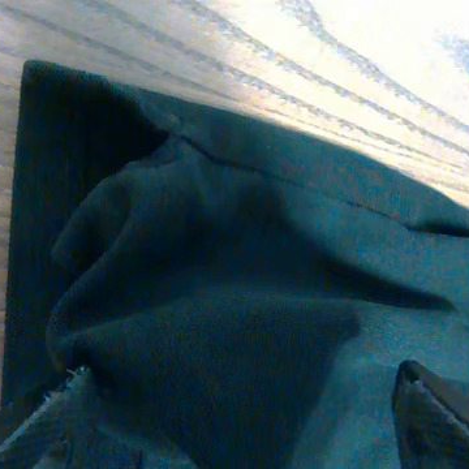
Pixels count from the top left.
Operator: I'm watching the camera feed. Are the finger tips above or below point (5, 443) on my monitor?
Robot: above
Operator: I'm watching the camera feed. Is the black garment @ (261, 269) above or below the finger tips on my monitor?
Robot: above
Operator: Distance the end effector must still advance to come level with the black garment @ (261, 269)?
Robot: 0.054 metres
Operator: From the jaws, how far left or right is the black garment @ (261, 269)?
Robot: 0.009 metres right
